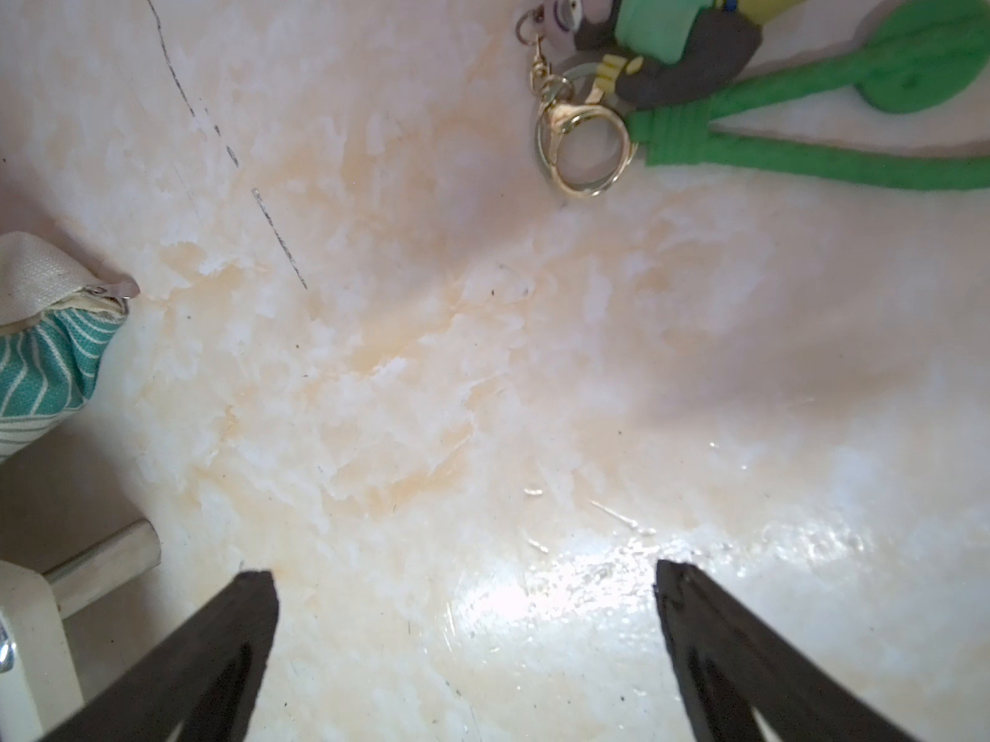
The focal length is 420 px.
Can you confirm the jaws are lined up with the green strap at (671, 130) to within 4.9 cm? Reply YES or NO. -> NO
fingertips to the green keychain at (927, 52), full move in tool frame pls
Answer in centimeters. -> right 10.1 cm, up 10.5 cm, forward 4.9 cm
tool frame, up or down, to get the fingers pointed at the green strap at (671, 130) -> up
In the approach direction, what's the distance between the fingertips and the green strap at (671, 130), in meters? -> 0.060 m
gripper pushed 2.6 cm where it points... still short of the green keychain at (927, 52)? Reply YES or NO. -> YES
